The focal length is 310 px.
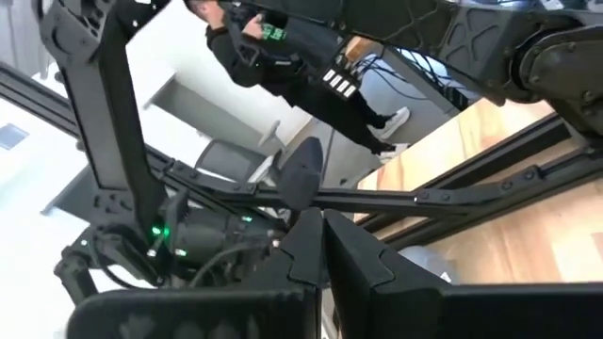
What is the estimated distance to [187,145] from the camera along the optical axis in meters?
3.949

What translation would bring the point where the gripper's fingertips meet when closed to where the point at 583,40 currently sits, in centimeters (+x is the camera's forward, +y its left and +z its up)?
(6.8, -15.5, 9.2)

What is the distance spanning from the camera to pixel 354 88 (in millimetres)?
1448

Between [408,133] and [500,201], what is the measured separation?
195.5 cm

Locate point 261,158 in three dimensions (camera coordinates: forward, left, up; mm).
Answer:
(2107, 262, 64)

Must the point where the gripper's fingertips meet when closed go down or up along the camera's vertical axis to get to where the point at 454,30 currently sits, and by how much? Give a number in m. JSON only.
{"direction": "up", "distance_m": 0.109}

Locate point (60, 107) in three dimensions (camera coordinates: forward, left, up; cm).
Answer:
(34.2, 26.9, 6.8)

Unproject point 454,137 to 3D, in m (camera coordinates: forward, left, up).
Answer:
(0.422, -0.214, 0.043)

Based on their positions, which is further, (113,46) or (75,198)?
(75,198)

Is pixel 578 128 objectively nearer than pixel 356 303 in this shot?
No

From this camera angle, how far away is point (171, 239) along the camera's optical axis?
306 mm

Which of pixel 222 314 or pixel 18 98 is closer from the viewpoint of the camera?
pixel 222 314

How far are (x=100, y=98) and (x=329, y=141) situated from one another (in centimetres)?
297.7

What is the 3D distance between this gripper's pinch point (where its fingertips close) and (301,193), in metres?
0.233

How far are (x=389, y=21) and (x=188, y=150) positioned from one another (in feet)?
13.175

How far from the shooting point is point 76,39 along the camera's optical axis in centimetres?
21.4

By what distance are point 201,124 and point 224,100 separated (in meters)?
0.458

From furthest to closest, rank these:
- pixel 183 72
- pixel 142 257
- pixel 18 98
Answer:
1. pixel 183 72
2. pixel 18 98
3. pixel 142 257

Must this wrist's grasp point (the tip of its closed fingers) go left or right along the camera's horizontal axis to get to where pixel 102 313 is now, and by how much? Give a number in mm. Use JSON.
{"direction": "left", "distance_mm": 33}

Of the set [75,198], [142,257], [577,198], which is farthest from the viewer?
[75,198]

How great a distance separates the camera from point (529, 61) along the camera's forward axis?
7.43 inches

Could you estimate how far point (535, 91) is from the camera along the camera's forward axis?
200 mm

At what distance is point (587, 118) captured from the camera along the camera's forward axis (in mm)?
217

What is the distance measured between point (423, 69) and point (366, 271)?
1381 millimetres

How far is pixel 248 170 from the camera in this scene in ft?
6.452

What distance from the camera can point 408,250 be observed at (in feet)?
0.930

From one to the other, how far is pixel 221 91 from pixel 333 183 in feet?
7.703
